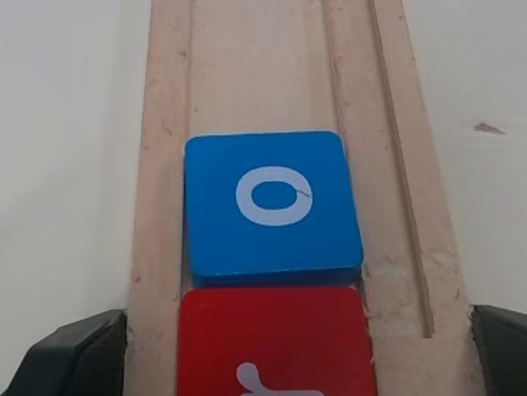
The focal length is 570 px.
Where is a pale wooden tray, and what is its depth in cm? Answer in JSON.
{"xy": [280, 32], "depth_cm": 13.4}
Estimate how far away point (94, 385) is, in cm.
8.0
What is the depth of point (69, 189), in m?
0.124
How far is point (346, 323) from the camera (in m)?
0.095
